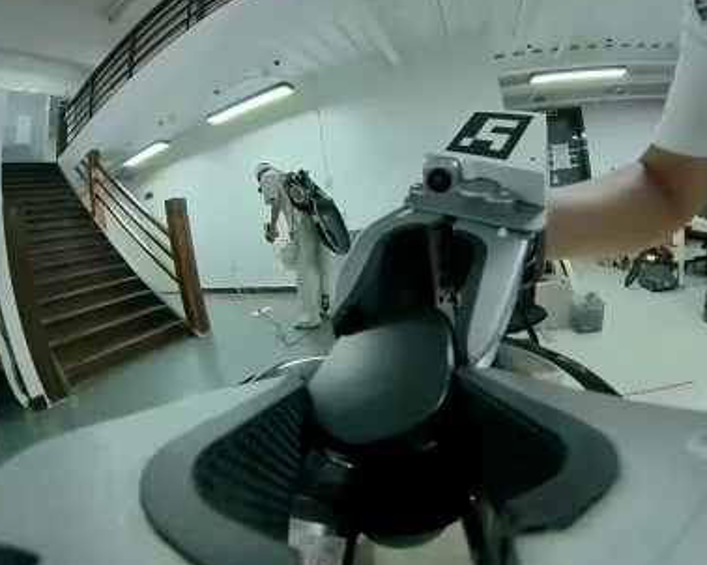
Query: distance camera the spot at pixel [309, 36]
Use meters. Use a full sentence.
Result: The picture puts the spot at pixel [309, 36] at a depth of 1.98 m.
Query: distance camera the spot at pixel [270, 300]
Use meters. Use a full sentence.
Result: The picture puts the spot at pixel [270, 300] at a depth of 3.44 m.
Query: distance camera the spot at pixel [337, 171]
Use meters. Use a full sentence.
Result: The picture puts the spot at pixel [337, 171] at a depth of 2.96 m.
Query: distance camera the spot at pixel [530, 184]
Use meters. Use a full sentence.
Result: The picture puts the spot at pixel [530, 184] at a depth of 0.15 m.
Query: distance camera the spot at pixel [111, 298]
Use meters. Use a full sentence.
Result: The picture puts the spot at pixel [111, 298] at a depth of 2.40 m.
